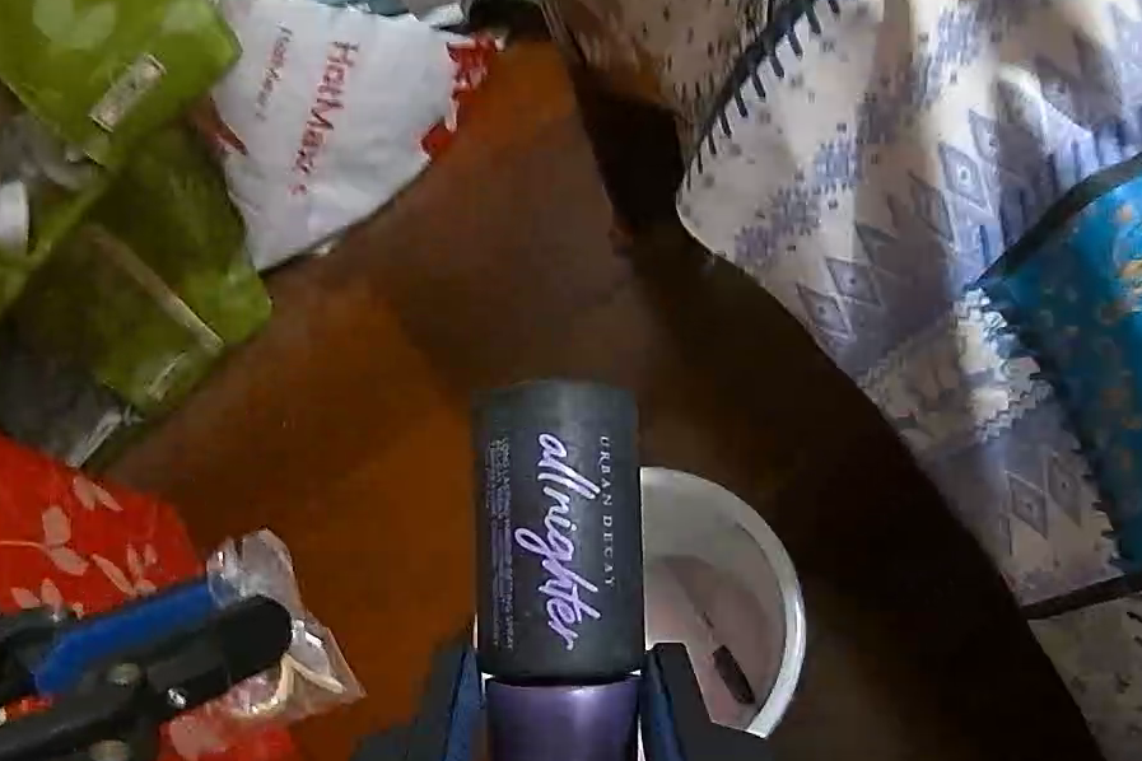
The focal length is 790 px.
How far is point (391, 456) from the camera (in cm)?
71.6
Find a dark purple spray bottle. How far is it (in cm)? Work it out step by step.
Location: (554, 447)
Endpoints: (482, 670), (640, 668)
Size in pixels = sqrt((640 - 482)^2 + (670 - 668)^2) = 158 px
Real size ≈ 2.2 cm
Depth = focal length * real size / size in pixels = 790 * 2.2 / 158 = 11.0 cm
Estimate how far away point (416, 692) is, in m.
0.642
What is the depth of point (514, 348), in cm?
71.6
